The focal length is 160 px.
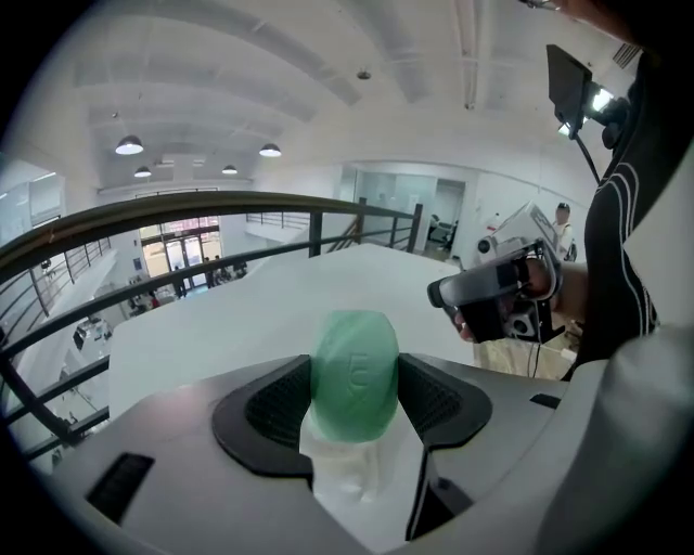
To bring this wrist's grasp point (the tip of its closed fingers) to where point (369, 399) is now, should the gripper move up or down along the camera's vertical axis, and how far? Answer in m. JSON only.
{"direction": "down", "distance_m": 0.027}

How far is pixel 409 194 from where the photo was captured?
16.683 feet

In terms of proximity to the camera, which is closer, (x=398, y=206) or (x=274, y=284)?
(x=274, y=284)

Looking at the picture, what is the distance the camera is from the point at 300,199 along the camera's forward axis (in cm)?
67.6

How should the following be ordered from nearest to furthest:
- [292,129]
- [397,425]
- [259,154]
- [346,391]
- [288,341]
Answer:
1. [346,391]
2. [397,425]
3. [288,341]
4. [292,129]
5. [259,154]

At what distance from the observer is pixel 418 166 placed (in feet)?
13.629

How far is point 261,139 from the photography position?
4.251 meters

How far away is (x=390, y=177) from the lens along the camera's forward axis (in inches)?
202.29

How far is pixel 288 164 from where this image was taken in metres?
4.649

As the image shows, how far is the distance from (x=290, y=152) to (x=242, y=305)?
6080 mm

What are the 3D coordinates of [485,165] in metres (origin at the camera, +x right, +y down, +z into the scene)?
(2.694, -2.217, 2.337)

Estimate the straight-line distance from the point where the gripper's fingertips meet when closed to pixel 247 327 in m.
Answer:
0.278

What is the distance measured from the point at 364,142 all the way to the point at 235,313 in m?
4.622

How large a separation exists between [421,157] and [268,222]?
5568 mm

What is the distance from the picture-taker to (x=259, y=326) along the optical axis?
294 mm

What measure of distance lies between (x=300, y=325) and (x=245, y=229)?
816.1 centimetres

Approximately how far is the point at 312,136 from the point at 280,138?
4.887 feet

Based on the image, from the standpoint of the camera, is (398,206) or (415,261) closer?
(415,261)

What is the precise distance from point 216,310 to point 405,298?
1.630 ft

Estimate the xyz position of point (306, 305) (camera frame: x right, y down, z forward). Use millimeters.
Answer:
(-106, 71, 384)

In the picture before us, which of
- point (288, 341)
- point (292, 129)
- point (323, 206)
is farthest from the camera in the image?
point (292, 129)

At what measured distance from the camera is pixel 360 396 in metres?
0.091

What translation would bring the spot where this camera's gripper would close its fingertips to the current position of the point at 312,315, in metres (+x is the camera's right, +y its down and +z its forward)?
(-0.091, 0.036, 0.241)

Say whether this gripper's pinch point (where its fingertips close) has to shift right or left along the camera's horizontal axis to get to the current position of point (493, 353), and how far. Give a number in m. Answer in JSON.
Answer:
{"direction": "right", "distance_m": 1.432}

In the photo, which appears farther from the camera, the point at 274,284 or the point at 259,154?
the point at 259,154

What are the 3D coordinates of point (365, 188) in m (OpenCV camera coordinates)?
(0.580, -3.298, 5.690)

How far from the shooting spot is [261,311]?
1.100 ft
